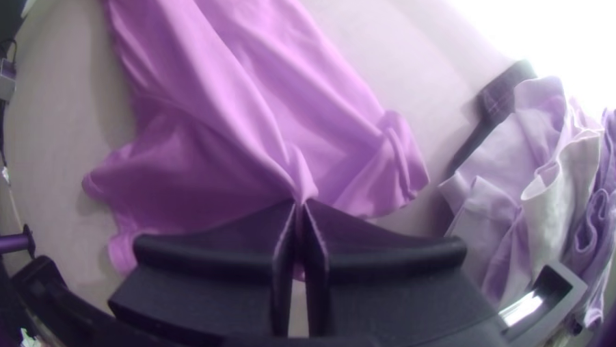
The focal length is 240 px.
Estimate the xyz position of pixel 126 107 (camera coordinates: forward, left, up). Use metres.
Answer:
(0.167, 0.172, 0.056)

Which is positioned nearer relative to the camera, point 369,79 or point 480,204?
point 480,204

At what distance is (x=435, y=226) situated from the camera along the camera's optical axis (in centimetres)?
18.4

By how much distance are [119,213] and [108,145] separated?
0.07 m

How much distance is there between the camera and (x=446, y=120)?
18.4 centimetres

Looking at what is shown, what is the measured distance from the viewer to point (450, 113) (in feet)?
0.60

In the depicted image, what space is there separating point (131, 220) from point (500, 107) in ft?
1.23

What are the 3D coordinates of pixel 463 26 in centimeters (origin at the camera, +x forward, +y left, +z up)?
(18.6, -18.4, 16.1)

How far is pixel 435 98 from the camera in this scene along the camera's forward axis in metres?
0.18

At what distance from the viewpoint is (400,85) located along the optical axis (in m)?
0.18

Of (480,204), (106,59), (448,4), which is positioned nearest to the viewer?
(480,204)

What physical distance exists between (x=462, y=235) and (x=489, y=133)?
0.11m

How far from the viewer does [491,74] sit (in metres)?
0.19

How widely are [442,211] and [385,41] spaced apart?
0.530 feet

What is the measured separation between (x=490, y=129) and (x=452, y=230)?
114 mm

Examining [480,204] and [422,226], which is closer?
[480,204]

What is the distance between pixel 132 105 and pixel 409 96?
0.830 ft

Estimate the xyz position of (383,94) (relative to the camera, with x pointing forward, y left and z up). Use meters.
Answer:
(0.181, -0.064, 0.065)

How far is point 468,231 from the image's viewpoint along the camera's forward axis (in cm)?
14.2

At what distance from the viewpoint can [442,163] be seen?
0.604 feet

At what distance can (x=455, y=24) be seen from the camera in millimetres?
185

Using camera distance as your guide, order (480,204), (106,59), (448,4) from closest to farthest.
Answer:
1. (480,204)
2. (106,59)
3. (448,4)
